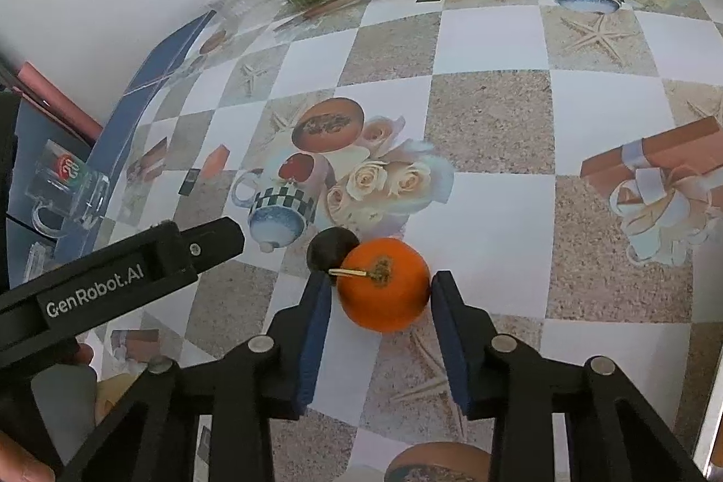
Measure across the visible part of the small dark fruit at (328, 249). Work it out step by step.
Physical size ≈ 2.5 cm
Edge pixels: (310, 271), (346, 229)
Size in the image = sqrt((346 - 310)^2 + (271 - 229)^2) = 55 px
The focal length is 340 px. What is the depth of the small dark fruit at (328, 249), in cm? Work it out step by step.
Depth = focal length * physical size / size in the image = 340 * 2.5 / 55 = 15.5 cm
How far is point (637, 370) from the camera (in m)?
0.086
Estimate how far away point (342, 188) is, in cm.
17.8
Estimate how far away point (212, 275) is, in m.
0.192
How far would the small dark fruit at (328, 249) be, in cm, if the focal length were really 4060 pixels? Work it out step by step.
Depth = focal length * physical size / size in the image = 4060 * 2.5 / 55 = 184.5 cm
